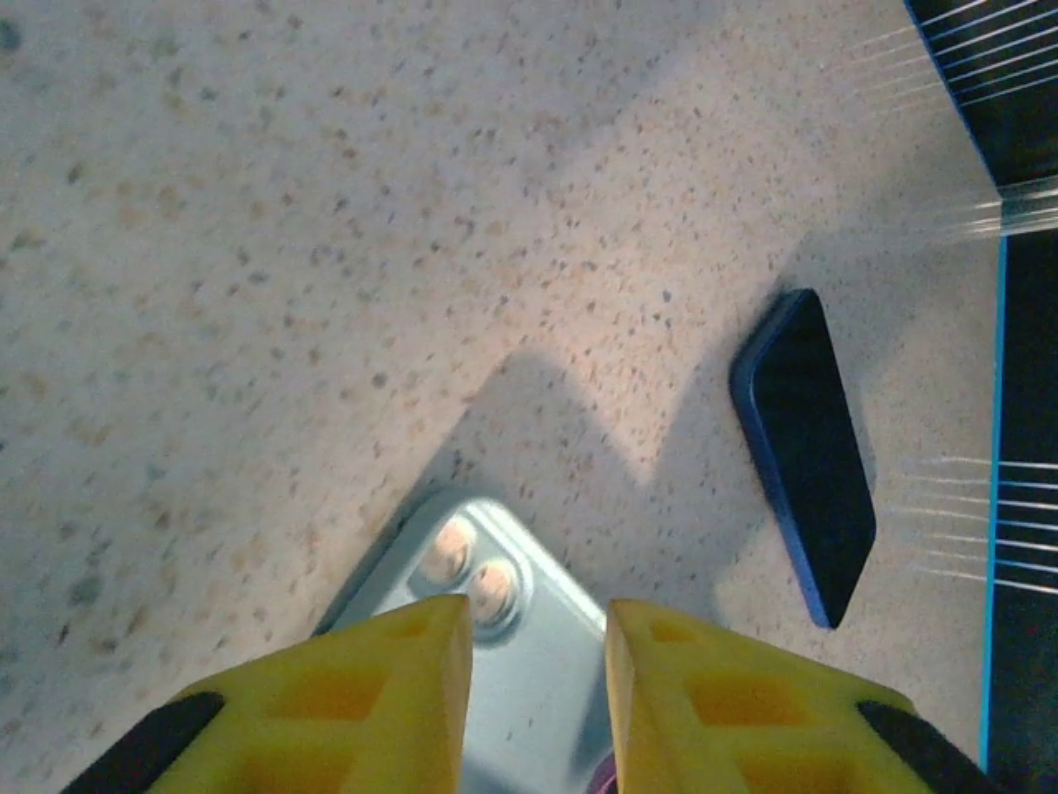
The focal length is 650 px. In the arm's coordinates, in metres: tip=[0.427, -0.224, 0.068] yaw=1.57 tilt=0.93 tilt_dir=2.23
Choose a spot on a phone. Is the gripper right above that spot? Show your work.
Phone: pixel (787, 392)
Going straight down, the gripper lands at: (345, 570)
Gap right in the picture ≈ 0.181 m
Gap up in the picture ≈ 0.042 m
Picture right, in the arm's axes = (cos(yaw), sin(yaw)) = (cos(1.57), sin(1.57)) = (0.001, 1.000)
Picture up, in the arm's axes = (-sin(yaw), cos(yaw)) = (-1.000, 0.001)
Move = gap right · picture right + gap up · picture up = 0.181 · (0.001, 1.000) + 0.042 · (-1.000, 0.001) = (-0.042, 0.181) m
Target = tip + move = (0.427, -0.224) + (-0.042, 0.181) = (0.385, -0.043) m
Distance to move = √((-0.042)² + 0.181²) = 0.186 m
Lined up (within 0.02 m)? 0.186 ≥ 0.02, so no
